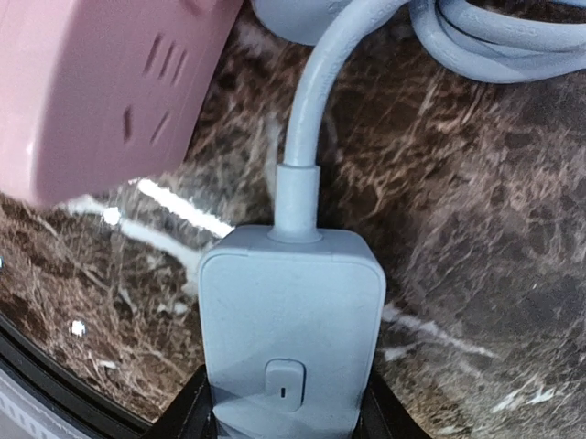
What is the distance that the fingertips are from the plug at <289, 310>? From the end effector fingertips to the plug at <289, 310> it is 1.5 in.
